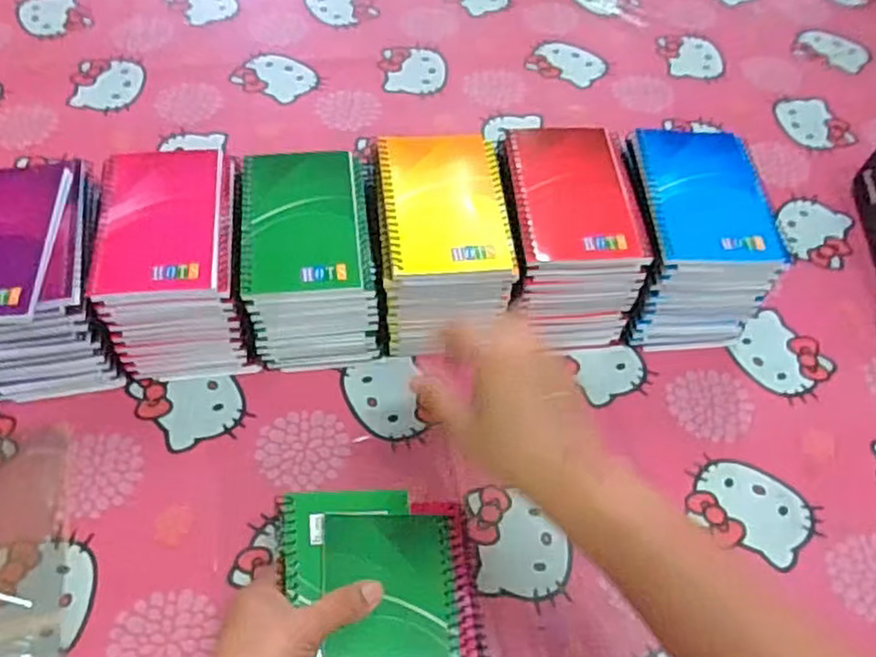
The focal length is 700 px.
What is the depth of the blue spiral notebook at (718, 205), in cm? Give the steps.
Edges: (635, 131), (788, 260)
Real span ≈ 14.8 cm
Apparent span = √((788 - 635)² + (260 - 131)²) = 200 px
Distance from the camera = focal length · real span / apparent span = 700 · 14.8 / 200 = 51.8 cm
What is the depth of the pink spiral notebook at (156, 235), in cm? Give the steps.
Edges: (156, 151), (156, 294)
Real span ≈ 10.1 cm
Apparent span = 294 - 151 = 143 px
Distance from the camera = focal length · real span / apparent span = 700 · 10.1 / 143 = 49.4 cm
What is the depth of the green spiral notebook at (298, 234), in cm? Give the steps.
Edges: (306, 152), (306, 292)
Real span ≈ 9.9 cm
Apparent span = 292 - 152 = 140 px
Distance from the camera = focal length · real span / apparent span = 700 · 9.9 / 140 = 49.5 cm
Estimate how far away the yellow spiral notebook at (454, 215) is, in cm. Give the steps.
Edges: (446, 135), (446, 274)
Real span ≈ 10.0 cm
Apparent span = 274 - 135 = 139 px
Distance from the camera = focal length · real span / apparent span = 700 · 10.0 / 139 = 50.4 cm
